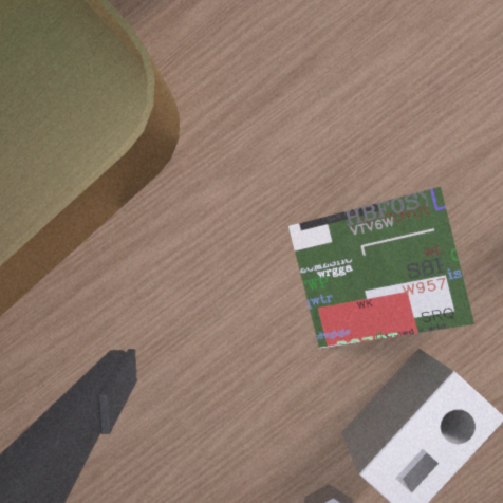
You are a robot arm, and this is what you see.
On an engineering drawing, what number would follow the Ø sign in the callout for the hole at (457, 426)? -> approximately 15 millimetres
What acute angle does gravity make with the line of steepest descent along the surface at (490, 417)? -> approximately 90°
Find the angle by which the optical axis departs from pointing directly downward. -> approximately 1°
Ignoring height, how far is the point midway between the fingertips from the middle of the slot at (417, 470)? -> approximately 85 millimetres
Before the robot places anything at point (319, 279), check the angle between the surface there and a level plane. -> approximately 20°
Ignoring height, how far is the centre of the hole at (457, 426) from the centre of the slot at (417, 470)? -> approximately 26 millimetres
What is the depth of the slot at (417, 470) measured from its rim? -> approximately 12 millimetres
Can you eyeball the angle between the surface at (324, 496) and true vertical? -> approximately 1°
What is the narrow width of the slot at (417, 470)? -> approximately 10 millimetres
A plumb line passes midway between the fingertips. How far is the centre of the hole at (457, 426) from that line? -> approximately 84 millimetres
